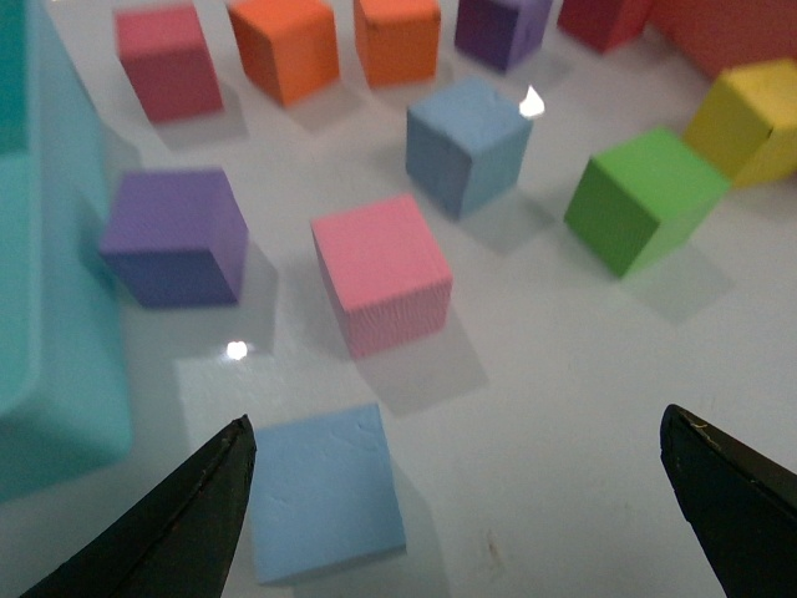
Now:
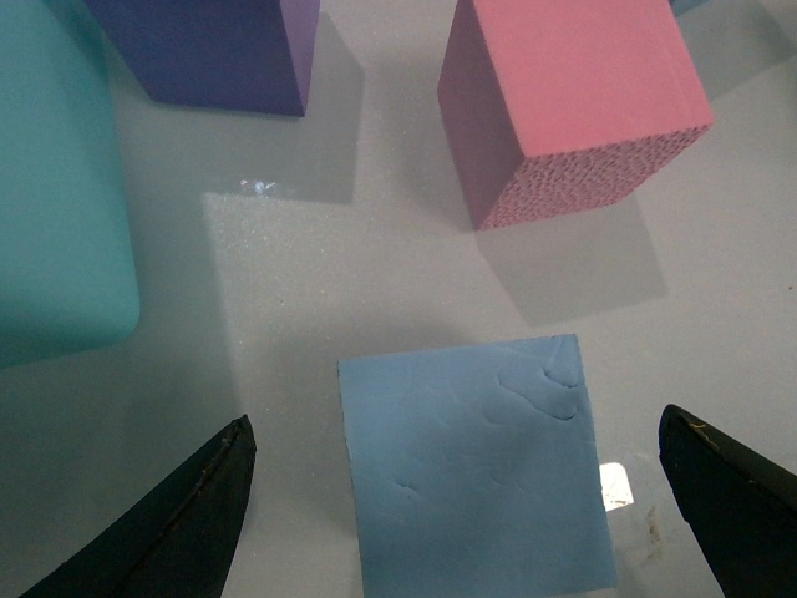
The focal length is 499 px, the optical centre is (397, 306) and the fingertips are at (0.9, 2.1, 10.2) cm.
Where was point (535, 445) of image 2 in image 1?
[354, 466]
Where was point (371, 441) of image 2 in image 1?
[259, 476]
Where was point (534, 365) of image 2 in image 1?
[353, 422]
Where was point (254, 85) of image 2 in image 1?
[204, 291]
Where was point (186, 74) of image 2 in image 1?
[163, 291]
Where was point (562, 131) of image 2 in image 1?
[364, 293]
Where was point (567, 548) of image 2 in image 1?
[374, 524]
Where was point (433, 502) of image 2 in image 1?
[294, 506]
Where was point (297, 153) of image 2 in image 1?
[235, 327]
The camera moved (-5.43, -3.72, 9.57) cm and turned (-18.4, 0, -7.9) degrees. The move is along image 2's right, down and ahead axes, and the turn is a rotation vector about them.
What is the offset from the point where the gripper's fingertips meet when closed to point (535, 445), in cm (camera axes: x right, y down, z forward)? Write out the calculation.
Match in image 1: (354, 466)
Lens distortion: small
With the camera's turn undone = (354, 466) rotated by (18.4, 0, 7.9) degrees = (346, 294)
Shift in x = 346 − 535 = -189 px
Pixels from centre = 346 − 397 = -51 px
Depth = (focal length × move right − pixels from centre × move ahead) / shift = (499 × (-5.43) − (-51) × 9.57) / (-189) = (-2709.57 − (-488.07)) / (-189) = -2221.5 / (-189) = 11.8 cm
Right of the camera = (x − centre x) × depth / focal length = (535 − 397) × 11.8 / 499 = 3.3 cm
Down from the camera = (y − centre y) × depth / focal length = (445 − 306) × 11.8 / 499 = 3.3 cm
From the fingertips = (right, down, depth) − fingertips = (3.3, 3.3, 11.8) − (0.9, 2.1, 10.2) = (2.4, 1.2, 1.6) cm
Would the fingertips close on that exact spot? maybe
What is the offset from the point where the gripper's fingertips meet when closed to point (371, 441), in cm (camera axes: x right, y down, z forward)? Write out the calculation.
Match in image 1: (259, 476)
Lens distortion: small
With the camera's turn undone = (259, 476) rotated by (18.4, 0, 7.9) degrees = (255, 291)
Shift in y = 291 − 441 = -150 px
Pixels from centre = 291 − 306 = -15 px
Depth = (focal length × move down − pixels from centre × move ahead) / shift = (499 × (-3.72) − (-15) × 9.57) / (-150) = (-1856.28 − (-143.55)) / (-150) = -1712.73 / (-150) = 11.4 cm
Right of the camera = (x − centre x) × depth / focal length = (371 − 397) × 11.4 / 499 = -0.6 cm
Down from the camera = (y − centre y) × depth / focal length = (441 − 306) × 11.4 / 499 = 3.1 cm
From the fingertips = (right, down, depth) − fingertips = (-0.6, 3.1, 11.4) − (0.9, 2.1, 10.2) = (-1.5, 1.0, 1.2) cm
Would the fingertips close on that exact spot? maybe
